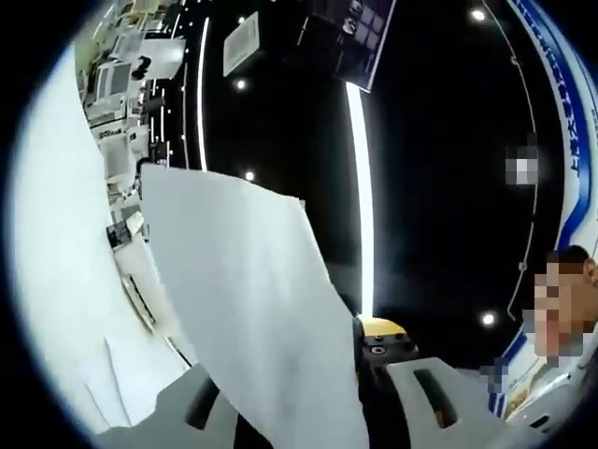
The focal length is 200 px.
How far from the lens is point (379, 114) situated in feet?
5.26

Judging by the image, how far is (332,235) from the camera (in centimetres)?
241.3

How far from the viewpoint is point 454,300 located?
1.64 meters

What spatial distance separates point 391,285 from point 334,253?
81.4 cm

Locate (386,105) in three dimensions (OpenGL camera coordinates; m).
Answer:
(0.670, 1.150, -1.548)

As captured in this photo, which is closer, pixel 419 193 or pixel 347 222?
pixel 419 193

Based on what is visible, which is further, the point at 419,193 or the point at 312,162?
the point at 312,162

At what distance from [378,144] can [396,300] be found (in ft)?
5.55

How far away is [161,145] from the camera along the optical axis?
191.4 centimetres

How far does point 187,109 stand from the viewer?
333.8cm

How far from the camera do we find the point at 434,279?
1733 mm

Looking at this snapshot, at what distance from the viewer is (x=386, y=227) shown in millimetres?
1880

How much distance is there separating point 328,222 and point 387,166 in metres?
0.99

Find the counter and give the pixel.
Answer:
(56,309)

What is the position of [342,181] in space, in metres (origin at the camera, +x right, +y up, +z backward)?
(0.287, 0.479, -2.119)

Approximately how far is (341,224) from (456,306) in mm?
1681

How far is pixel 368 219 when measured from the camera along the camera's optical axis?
1798 mm
